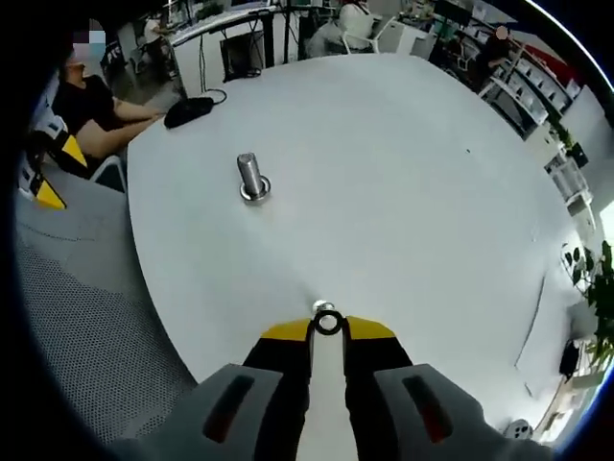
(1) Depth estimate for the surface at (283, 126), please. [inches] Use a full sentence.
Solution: The surface at (283, 126) is at a depth of 11.5 in.
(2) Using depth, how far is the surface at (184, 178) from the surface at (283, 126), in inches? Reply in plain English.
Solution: Straight-line distance, the surface at (184, 178) to the surface at (283, 126): 6.8 in.
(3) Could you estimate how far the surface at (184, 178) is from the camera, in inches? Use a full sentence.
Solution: The estimated depth of the surface at (184, 178) from the camera is 9.5 in.
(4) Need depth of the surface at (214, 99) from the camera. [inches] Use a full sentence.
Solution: The distance between the lens and the surface at (214, 99) is 13.0 in.
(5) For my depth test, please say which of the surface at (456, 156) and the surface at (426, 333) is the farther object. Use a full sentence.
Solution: Comparing the surface at (426, 333) and the surface at (456, 156), the more distant object is the surface at (456, 156).
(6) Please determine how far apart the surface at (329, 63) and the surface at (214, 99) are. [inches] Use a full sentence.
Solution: Measured in 3D, the distance from the surface at (329, 63) to the surface at (214, 99) is 13.0 in.
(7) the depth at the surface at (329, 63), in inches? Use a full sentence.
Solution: In this image, the depth of the surface at (329, 63) is roughly 16.9 in.
